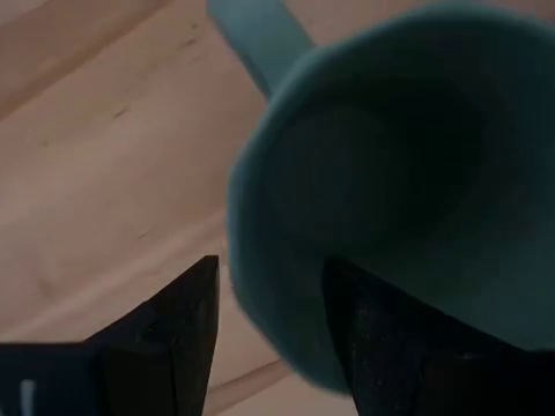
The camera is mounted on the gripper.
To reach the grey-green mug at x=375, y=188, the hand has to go right.
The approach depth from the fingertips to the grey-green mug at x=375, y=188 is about 6.1 cm.
